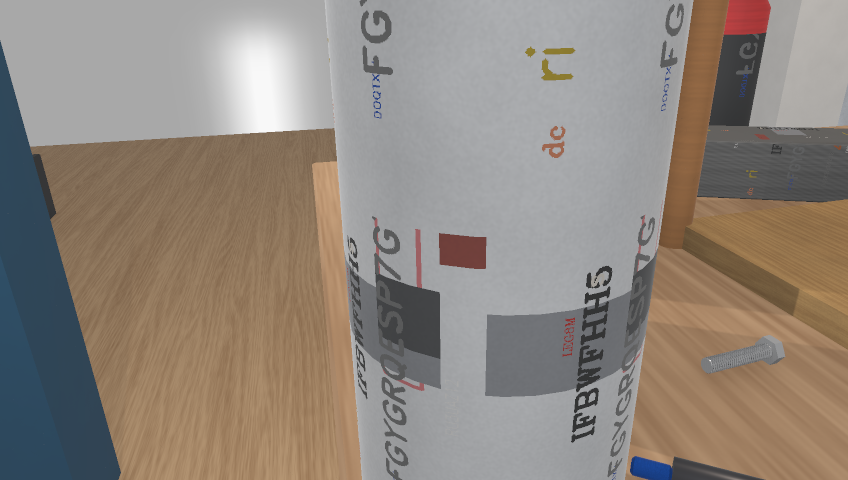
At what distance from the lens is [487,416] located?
11.1 cm

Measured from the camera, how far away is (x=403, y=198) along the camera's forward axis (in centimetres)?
10.1

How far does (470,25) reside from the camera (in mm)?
86

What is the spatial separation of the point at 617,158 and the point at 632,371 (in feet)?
0.160

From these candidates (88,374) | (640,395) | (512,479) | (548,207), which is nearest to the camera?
(548,207)

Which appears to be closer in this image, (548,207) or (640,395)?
(548,207)

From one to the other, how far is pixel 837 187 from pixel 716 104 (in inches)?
3.91

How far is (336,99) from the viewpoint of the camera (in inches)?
4.33

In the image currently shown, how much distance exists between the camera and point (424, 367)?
0.367 ft

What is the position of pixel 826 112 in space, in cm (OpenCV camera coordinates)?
(133.3, -42.2, 199.7)

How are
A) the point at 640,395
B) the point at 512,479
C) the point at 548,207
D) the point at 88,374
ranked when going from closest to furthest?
the point at 548,207 → the point at 512,479 → the point at 640,395 → the point at 88,374

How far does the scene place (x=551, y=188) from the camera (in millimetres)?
94

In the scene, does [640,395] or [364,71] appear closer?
[364,71]

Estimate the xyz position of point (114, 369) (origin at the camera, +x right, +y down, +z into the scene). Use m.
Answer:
(-0.887, 0.371, 1.727)

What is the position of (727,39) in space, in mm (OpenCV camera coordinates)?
(212, -140, 421)

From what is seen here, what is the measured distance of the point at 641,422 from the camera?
0.198m

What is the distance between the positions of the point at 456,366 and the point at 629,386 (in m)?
0.039

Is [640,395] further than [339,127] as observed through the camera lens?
Yes

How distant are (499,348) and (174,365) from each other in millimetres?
1824

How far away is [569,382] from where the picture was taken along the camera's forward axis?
11.0 centimetres

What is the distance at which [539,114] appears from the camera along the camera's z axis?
8.9cm

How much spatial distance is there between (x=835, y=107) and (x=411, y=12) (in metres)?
2.381

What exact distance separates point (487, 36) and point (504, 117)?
1.2cm
